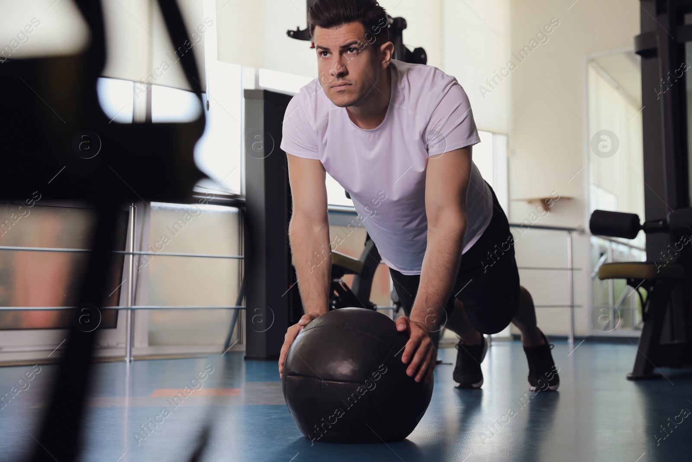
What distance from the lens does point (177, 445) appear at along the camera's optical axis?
1237mm

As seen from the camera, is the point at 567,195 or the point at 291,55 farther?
the point at 567,195

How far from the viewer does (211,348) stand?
389 cm

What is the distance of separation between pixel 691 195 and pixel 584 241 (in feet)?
6.88

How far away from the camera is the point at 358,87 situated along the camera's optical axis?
1.32 m

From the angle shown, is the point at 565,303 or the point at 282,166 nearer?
the point at 282,166

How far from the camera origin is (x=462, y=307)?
6.94 ft

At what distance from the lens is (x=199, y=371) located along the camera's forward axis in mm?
2836

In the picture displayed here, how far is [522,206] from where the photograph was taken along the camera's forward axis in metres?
6.02

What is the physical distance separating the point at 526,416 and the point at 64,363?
1.53m

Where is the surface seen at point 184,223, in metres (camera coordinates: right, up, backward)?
(-0.99, 0.05, -3.67)

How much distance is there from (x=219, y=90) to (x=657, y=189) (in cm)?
271

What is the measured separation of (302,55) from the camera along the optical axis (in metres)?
4.34

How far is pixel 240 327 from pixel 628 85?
4607mm

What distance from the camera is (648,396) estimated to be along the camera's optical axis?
2080 millimetres

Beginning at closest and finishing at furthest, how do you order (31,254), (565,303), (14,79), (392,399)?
(14,79) < (392,399) < (31,254) < (565,303)

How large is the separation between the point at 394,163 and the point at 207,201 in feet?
3.54

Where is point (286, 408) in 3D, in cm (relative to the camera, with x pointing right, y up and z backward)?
(-18, -53, -180)

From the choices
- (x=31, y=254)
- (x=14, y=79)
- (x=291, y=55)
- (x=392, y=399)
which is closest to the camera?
(x=14, y=79)

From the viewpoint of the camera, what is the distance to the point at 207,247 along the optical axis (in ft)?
12.8

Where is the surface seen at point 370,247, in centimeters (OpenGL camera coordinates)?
(14, -9, -334)

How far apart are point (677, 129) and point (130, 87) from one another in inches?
143
